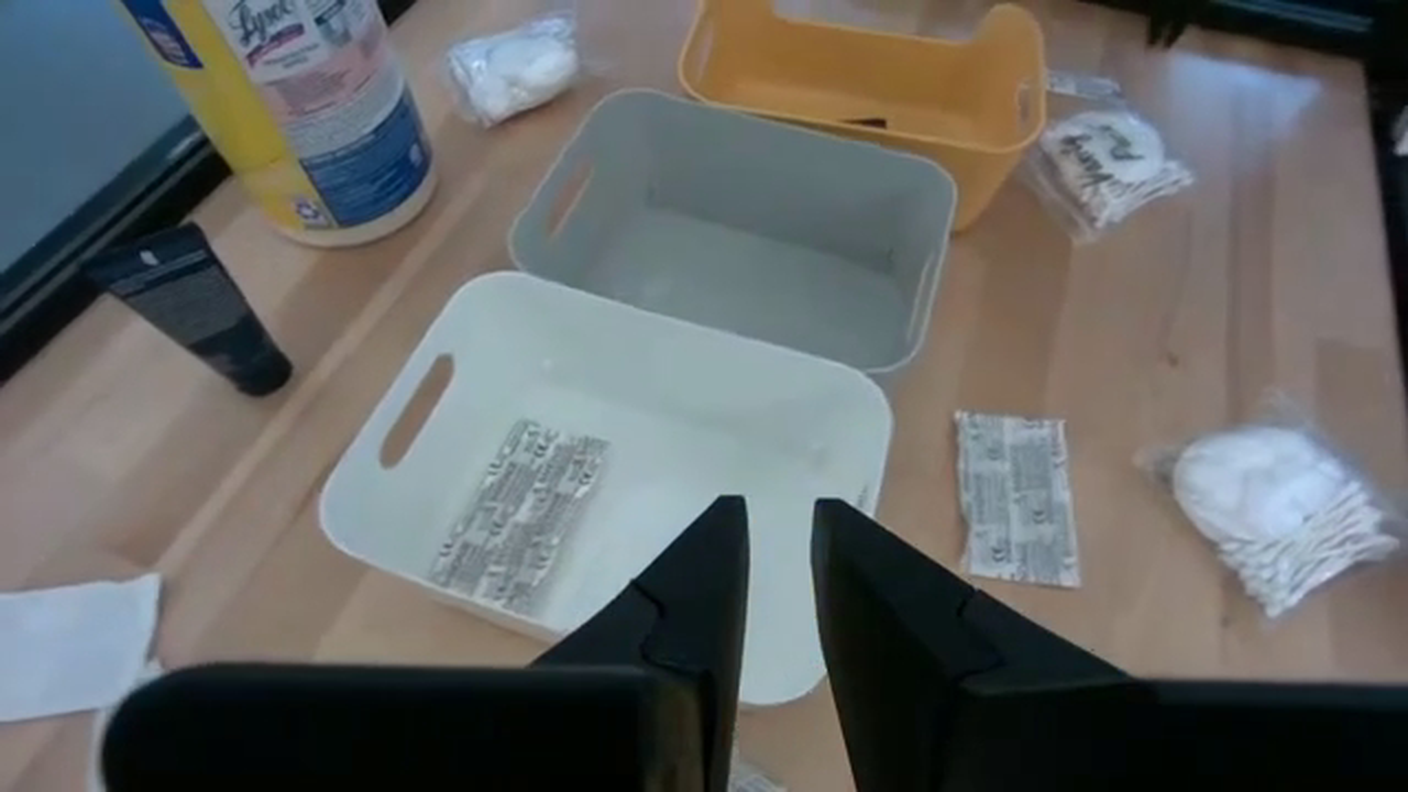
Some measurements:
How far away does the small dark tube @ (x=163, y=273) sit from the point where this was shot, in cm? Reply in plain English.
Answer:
Seen from the camera, the small dark tube @ (x=163, y=273) lies at a depth of 31 cm.
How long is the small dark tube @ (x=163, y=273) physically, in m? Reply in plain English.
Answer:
Based on the photo, the length of the small dark tube @ (x=163, y=273) is estimated at 0.09 m.
